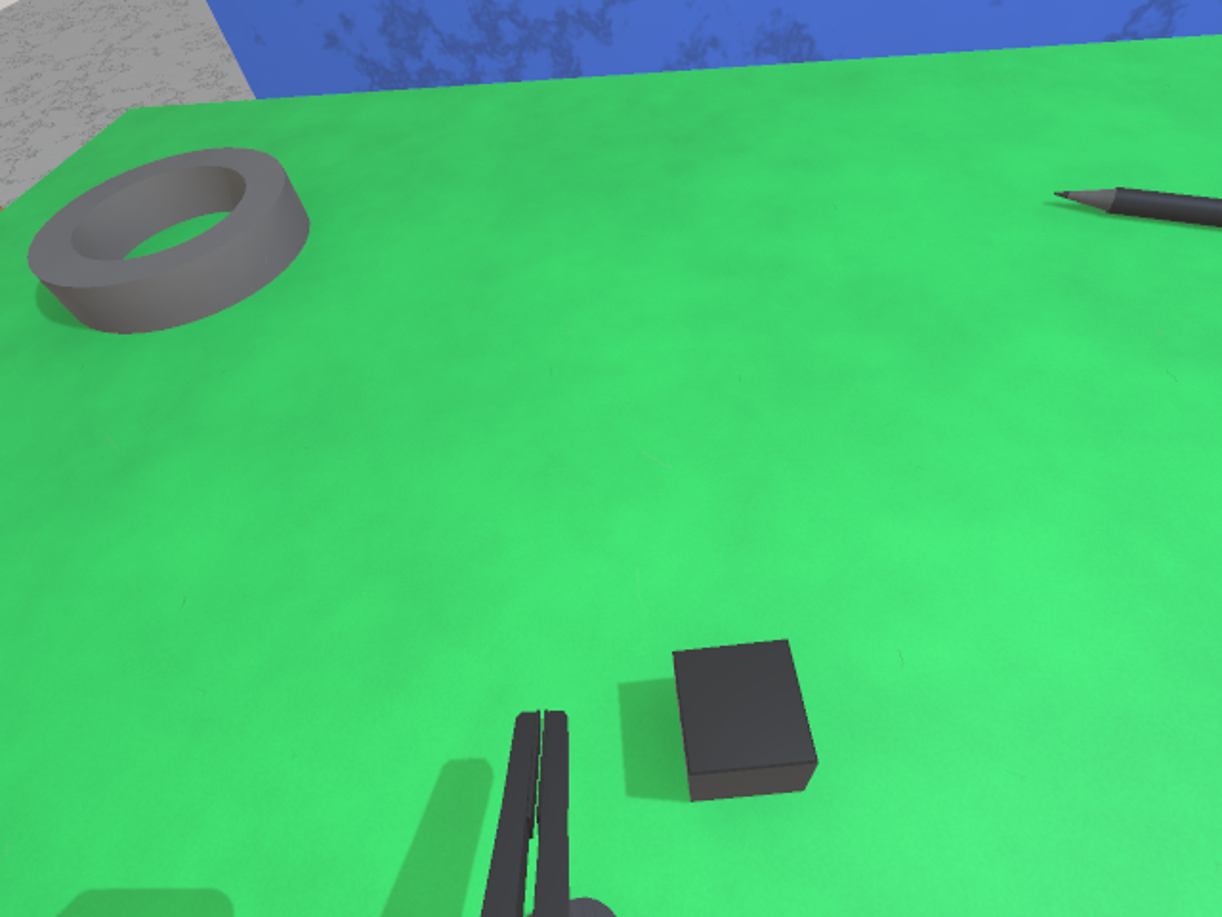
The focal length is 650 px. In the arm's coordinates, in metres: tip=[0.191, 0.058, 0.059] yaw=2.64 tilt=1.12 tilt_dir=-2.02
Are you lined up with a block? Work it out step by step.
Block: pixel (743, 721)
Where the gripper would land if it went straight down: (577, 774)
Offset right in the image ≈ 0.037 m
Offset up in the image ≈ 0.002 m
Image right, in the arm's axes = (cos(yaw), sin(yaw)) = (cos(2.64), sin(2.64)) = (-0.877, 0.481)
Image up, in the arm's axes = (-sin(yaw), cos(yaw)) = (-0.481, -0.877)
Move = offset right * image right + offset up * image up = 0.037 * (-0.877, 0.481) + 0.002 * (-0.481, -0.877) = (-0.033, 0.016) m
New position = tip + move = (0.191, 0.058) + (-0.033, 0.016) = (0.158, 0.074) m
Distance to move = sqrt((-0.033)^2 + 0.016^2) = 0.037 m
Lined up (within 0.02 m)? 0.037 >= 0.02, so no
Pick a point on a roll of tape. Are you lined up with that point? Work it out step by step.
Roll of tape: pixel (182, 270)
Where the gripper would land if it went straight down: (577, 774)
Offset right in the image ≈ -0.156 m
Offset up in the image ≈ 0.191 m
Image right, in the arm's axes = (cos(yaw), sin(yaw)) = (cos(2.64), sin(2.64)) = (-0.877, 0.481)
Image up, in the arm's axes = (-sin(yaw), cos(yaw)) = (-0.481, -0.877)
Move = offset right * image right + offset up * image up = -0.156 * (-0.877, 0.481) + 0.191 * (-0.481, -0.877) = (0.045, -0.243) m
New position = tip + move = (0.191, 0.058) + (0.045, -0.243) = (0.236, -0.185) m
Distance to move = sqrt(0.045^2 + (-0.243)^2) = 0.247 m
Lined up (within 0.02 m)? 0.247 >= 0.02, so no
